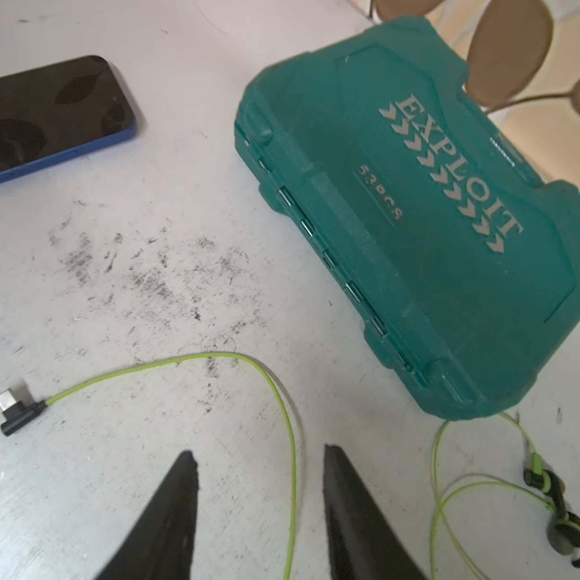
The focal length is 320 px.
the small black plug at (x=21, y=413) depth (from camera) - 17.3 cm
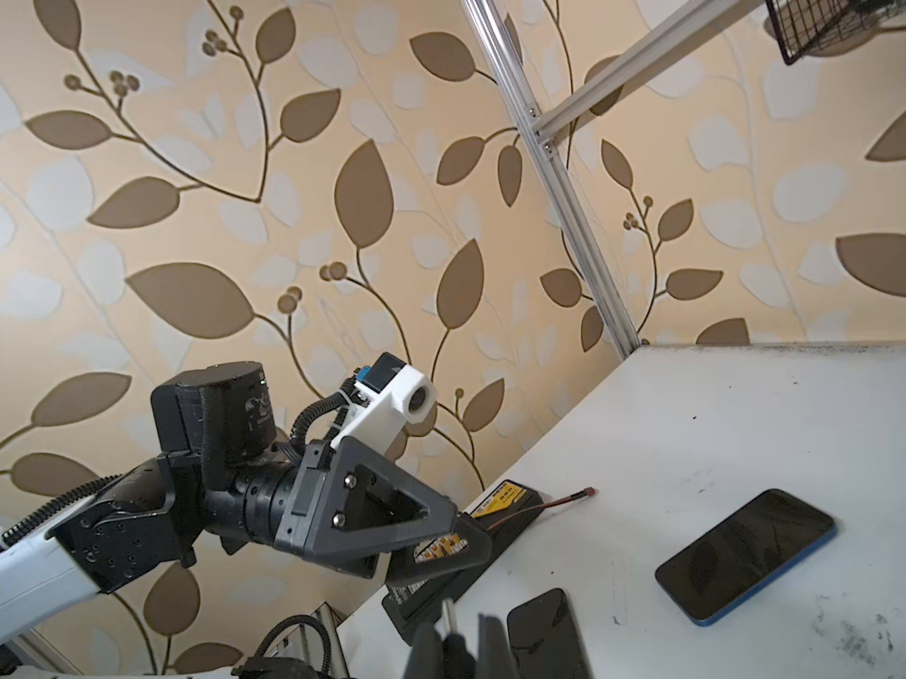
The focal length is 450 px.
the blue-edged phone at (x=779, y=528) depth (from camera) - 40.7 cm
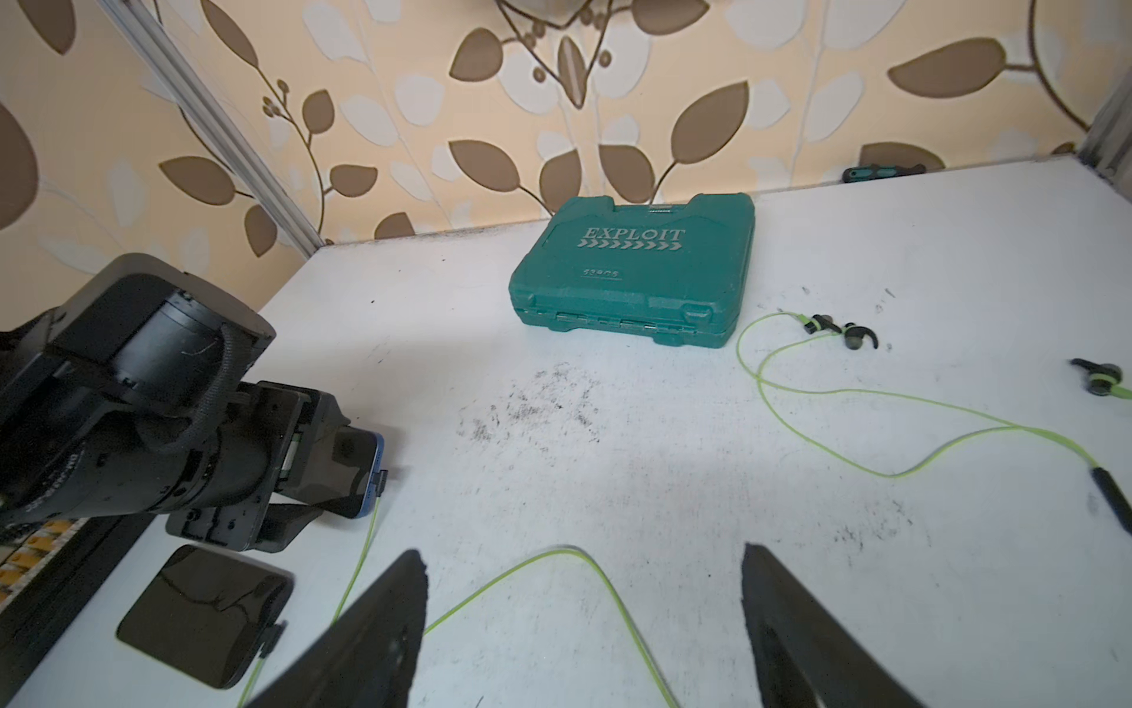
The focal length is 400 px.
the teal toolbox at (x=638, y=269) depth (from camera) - 41.3 cm
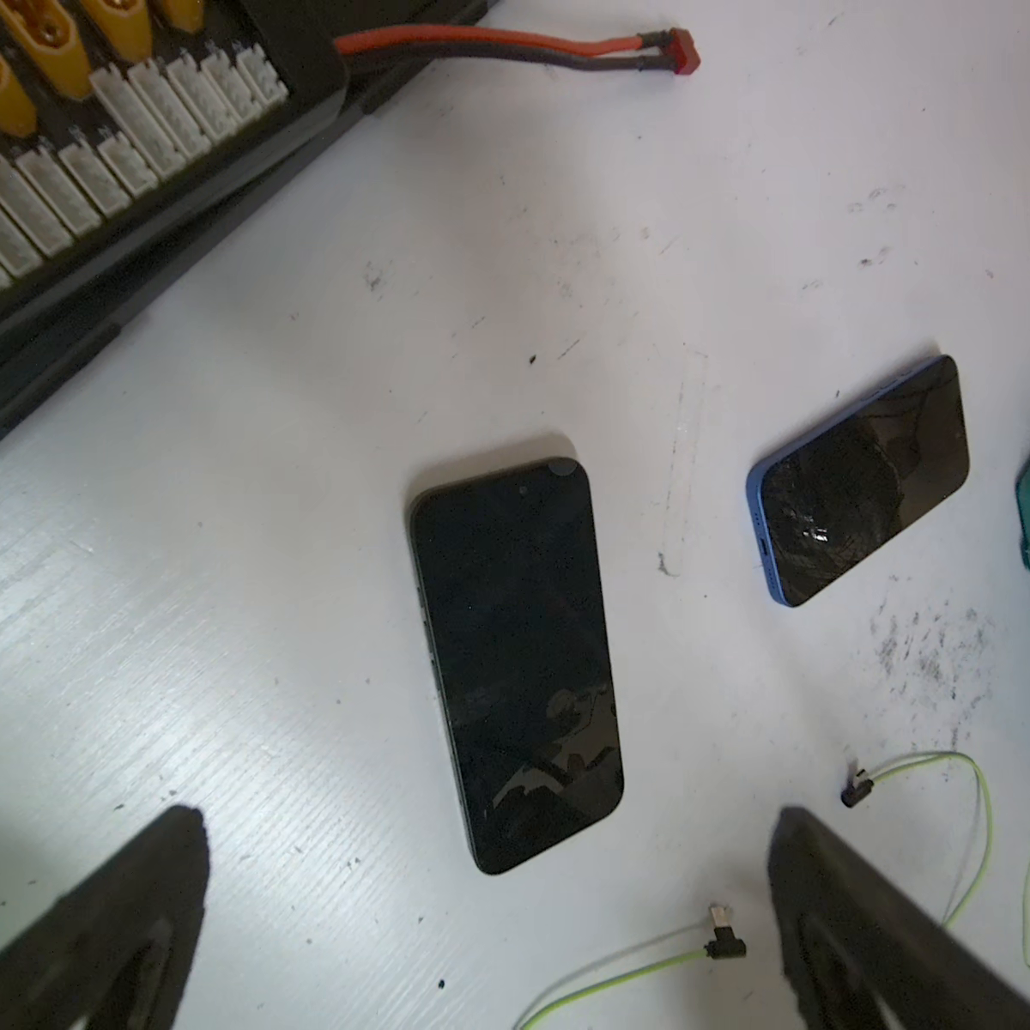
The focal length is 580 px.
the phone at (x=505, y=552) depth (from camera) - 20.8 cm
